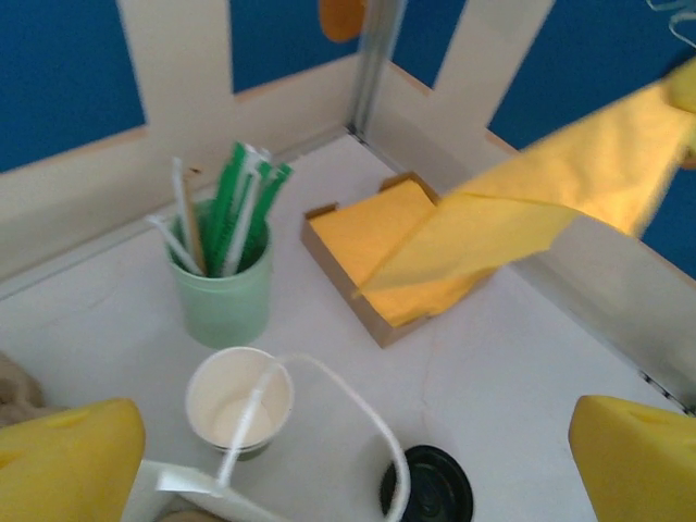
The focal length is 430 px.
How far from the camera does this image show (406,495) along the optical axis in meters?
0.425

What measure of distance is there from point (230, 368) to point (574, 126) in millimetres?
347

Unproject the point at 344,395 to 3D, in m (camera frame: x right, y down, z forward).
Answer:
(-0.005, 0.161, 0.511)

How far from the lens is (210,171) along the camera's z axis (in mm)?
670

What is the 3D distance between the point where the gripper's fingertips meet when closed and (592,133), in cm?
15.6

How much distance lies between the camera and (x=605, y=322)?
2.211ft

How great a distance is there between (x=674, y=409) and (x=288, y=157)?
27.55 inches

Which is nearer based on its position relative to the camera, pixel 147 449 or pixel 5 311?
pixel 147 449

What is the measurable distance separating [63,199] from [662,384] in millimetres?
864

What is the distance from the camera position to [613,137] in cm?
17.1

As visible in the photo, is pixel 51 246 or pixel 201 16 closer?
pixel 201 16

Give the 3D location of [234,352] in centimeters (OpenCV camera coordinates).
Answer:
(-10.5, 8.5, 39.0)

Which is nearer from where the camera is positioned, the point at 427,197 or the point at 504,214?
the point at 504,214

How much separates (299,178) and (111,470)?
0.650 metres

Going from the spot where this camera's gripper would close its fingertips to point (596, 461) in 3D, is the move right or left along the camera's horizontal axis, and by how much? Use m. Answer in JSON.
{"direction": "right", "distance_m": 0.049}

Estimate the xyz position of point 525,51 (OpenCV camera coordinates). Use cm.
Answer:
(23.9, -28.2, 57.2)

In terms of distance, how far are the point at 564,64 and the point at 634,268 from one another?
0.299 meters

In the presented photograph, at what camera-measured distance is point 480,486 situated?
18.80 inches

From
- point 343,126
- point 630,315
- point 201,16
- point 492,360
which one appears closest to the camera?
point 201,16

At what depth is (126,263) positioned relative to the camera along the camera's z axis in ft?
1.840

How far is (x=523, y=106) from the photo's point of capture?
1.998ft

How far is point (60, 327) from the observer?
0.496 m

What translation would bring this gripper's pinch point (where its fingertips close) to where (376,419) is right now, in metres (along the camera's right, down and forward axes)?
(0.030, 0.144, 0.387)

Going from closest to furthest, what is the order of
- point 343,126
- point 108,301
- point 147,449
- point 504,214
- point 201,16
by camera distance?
point 504,214 < point 147,449 < point 201,16 < point 108,301 < point 343,126

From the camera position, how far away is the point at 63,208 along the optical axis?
0.530 meters

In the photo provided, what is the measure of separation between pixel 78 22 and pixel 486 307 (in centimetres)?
59.1

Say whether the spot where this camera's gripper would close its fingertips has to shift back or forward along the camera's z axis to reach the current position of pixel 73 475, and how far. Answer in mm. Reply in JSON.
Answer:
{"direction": "back", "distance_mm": 20}
